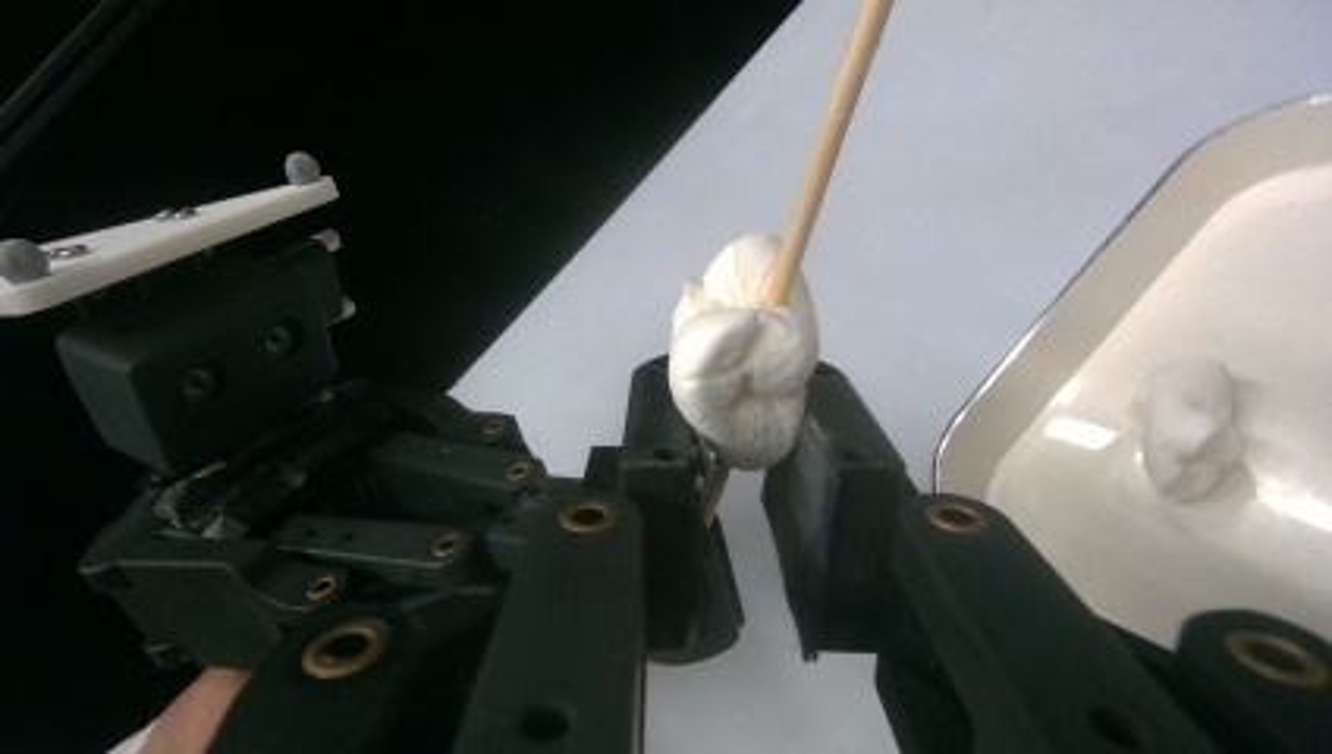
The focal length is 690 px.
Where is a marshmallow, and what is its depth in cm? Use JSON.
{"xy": [1185, 394], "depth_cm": 15.1}
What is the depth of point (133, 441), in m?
0.129
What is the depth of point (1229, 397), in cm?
15.4
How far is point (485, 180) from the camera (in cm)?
96.2
